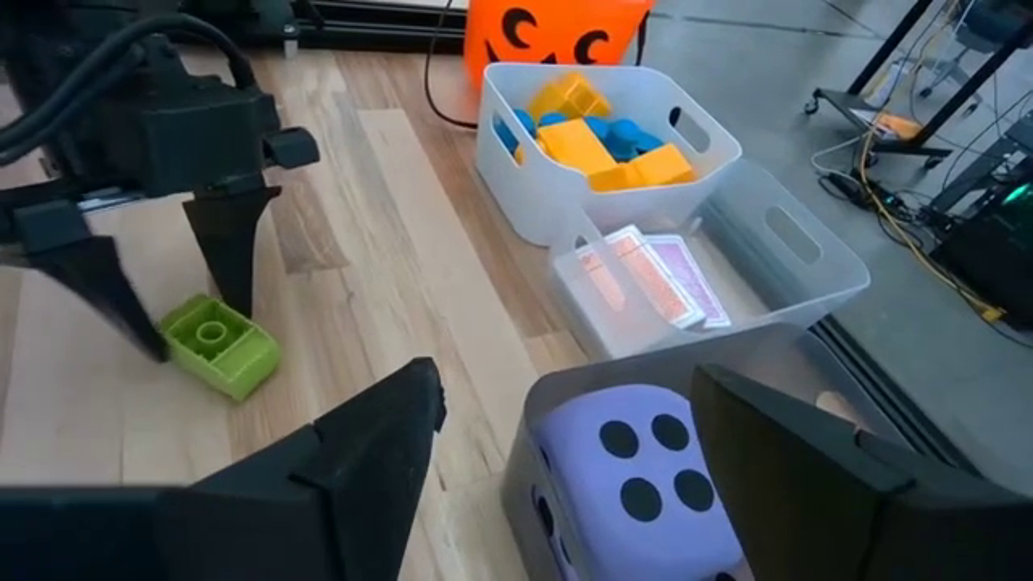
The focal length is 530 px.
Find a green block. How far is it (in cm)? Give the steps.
Position in the image: (223, 349)
Edges: (170, 313), (265, 377)
Size in pixels = sqrt((265 - 170)**2 + (377 - 313)**2) = 115 px
True size ~ 5.7 cm
Depth = focal length * true size / size in pixels = 530 * 5.7 / 115 = 26.3 cm
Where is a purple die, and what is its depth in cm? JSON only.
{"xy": [615, 438], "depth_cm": 22.2}
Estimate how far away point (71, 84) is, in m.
0.201
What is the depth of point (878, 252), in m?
2.228
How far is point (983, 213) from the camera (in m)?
2.156
